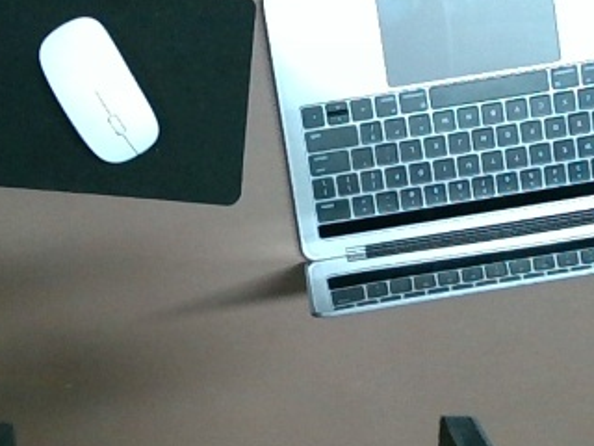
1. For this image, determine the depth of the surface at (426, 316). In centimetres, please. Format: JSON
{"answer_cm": 58.3}
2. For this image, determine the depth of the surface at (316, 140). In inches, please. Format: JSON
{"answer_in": 21.7}
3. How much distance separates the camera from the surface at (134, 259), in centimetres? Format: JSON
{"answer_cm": 56.6}
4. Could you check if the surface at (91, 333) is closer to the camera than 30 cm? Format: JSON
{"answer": false}
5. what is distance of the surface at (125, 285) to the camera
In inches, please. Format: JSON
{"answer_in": 22.4}
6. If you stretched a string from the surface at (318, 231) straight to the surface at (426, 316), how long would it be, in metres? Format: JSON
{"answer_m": 0.111}
